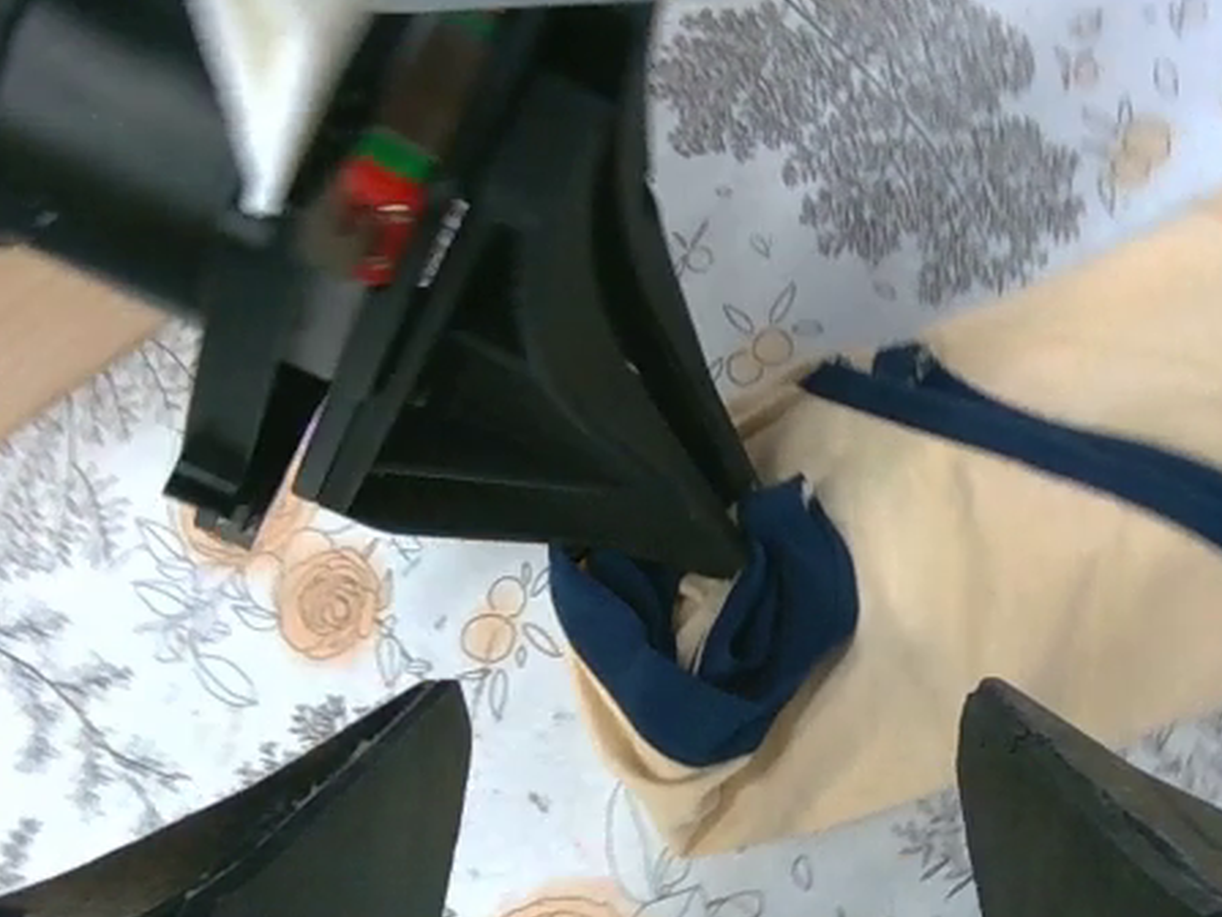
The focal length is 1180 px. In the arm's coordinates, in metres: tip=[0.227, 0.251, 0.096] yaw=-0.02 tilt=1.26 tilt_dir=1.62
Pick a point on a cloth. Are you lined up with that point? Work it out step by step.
Cloth: pixel (1114, 473)
Spot straight below the gripper: (805, 808)
Offset right in the picture ~ 0.060 m
Offset up in the picture ~ 0.054 m
Picture right, in the arm's axes = (cos(yaw), sin(yaw)) = (cos(-0.02), sin(-0.02)) = (1.000, -0.020)
Picture up, in the arm's axes = (-sin(yaw), cos(yaw)) = (0.020, 1.000)
Move = offset right * picture right + offset up * picture up = 0.060 * (1.000, -0.020) + 0.054 * (0.020, 1.000) = (0.061, 0.053) m
New position = tip + move = (0.227, 0.251) + (0.061, 0.053) = (0.288, 0.304) m
Distance to move = sqrt(0.061**2 + 0.053**2) = 0.081 m
Lined up (within 0.02 m)? 0.081 >= 0.02, so no
